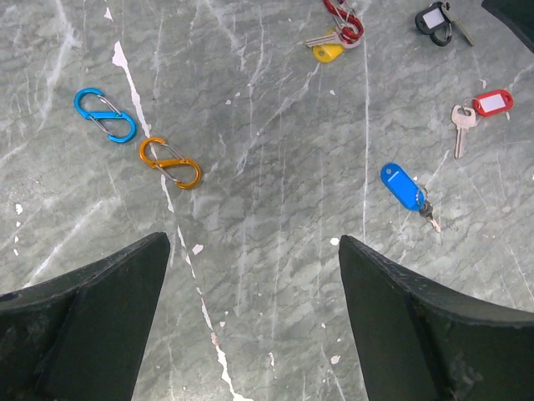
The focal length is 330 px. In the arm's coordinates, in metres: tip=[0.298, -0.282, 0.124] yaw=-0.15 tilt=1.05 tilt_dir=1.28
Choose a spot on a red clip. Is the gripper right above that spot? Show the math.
Red clip: at (349, 17)
Spot straight below the gripper: (237, 248)
Offset right in the image ~ 0.097 m
Offset up in the image ~ 0.207 m
Image right, in the arm's axes = (cos(yaw), sin(yaw)) = (cos(-0.15), sin(-0.15)) = (0.989, -0.149)
Image up, in the arm's axes = (-sin(yaw), cos(yaw)) = (0.149, 0.989)
Move = offset right * image right + offset up * image up = 0.097 * (0.989, -0.149) + 0.207 * (0.149, 0.989) = (0.127, 0.190) m
New position = tip + move = (0.298, -0.282) + (0.127, 0.190) = (0.425, -0.092) m
Distance to move = sqrt(0.127**2 + 0.190**2) = 0.229 m
Lined up (within 0.02 m)? 0.229 >= 0.02, so no
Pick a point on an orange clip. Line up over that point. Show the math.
Orange clip: at (180, 160)
Spot straight below the gripper: (237, 248)
Offset right in the image ~ -0.046 m
Offset up in the image ~ 0.067 m
Image right, in the arm's axes = (cos(yaw), sin(yaw)) = (cos(-0.15), sin(-0.15)) = (0.989, -0.149)
Image up, in the arm's axes = (-sin(yaw), cos(yaw)) = (0.149, 0.989)
Move = offset right * image right + offset up * image up = -0.046 * (0.989, -0.149) + 0.067 * (0.149, 0.989) = (-0.036, 0.073) m
New position = tip + move = (0.298, -0.282) + (-0.036, 0.073) = (0.262, -0.209) m
Distance to move = sqrt((-0.036)**2 + 0.073**2) = 0.081 m
Lined up to begin with (within 0.02 m)? 0.081 >= 0.02, so no
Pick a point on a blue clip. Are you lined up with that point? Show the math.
Blue clip: at (95, 116)
Spot straight below the gripper: (237, 248)
Offset right in the image ~ -0.109 m
Offset up in the image ~ 0.097 m
Image right, in the arm's axes = (cos(yaw), sin(yaw)) = (cos(-0.15), sin(-0.15)) = (0.989, -0.149)
Image up, in the arm's axes = (-sin(yaw), cos(yaw)) = (0.149, 0.989)
Move = offset right * image right + offset up * image up = -0.109 * (0.989, -0.149) + 0.097 * (0.149, 0.989) = (-0.093, 0.112) m
New position = tip + move = (0.298, -0.282) + (-0.093, 0.112) = (0.205, -0.170) m
Distance to move = sqrt((-0.093)**2 + 0.112**2) = 0.146 m
Lined up (within 0.02 m)? 0.146 >= 0.02, so no
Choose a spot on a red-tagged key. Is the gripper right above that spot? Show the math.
Red-tagged key: at (496, 102)
Spot straight below the gripper: (237, 248)
Offset right in the image ~ 0.253 m
Offset up in the image ~ 0.143 m
Image right, in the arm's axes = (cos(yaw), sin(yaw)) = (cos(-0.15), sin(-0.15)) = (0.989, -0.149)
Image up, in the arm's axes = (-sin(yaw), cos(yaw)) = (0.149, 0.989)
Move = offset right * image right + offset up * image up = 0.253 * (0.989, -0.149) + 0.143 * (0.149, 0.989) = (0.272, 0.104) m
New position = tip + move = (0.298, -0.282) + (0.272, 0.104) = (0.570, -0.178) m
Distance to move = sqrt(0.272**2 + 0.104**2) = 0.291 m
Lined up (within 0.02 m)? 0.291 >= 0.02, so no
